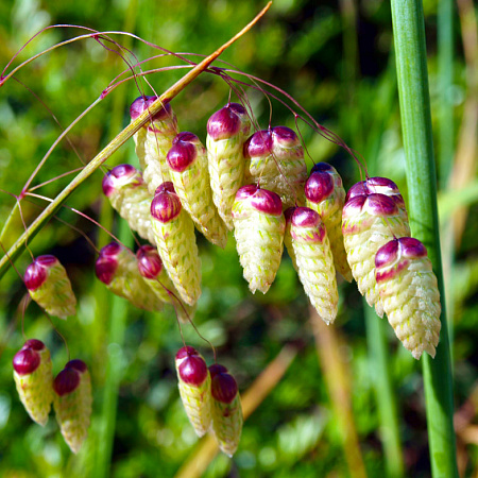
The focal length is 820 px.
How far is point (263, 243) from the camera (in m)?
0.109
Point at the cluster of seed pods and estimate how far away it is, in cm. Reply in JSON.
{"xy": [259, 227], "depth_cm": 10.9}
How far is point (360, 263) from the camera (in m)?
0.107
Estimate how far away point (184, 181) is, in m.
0.113
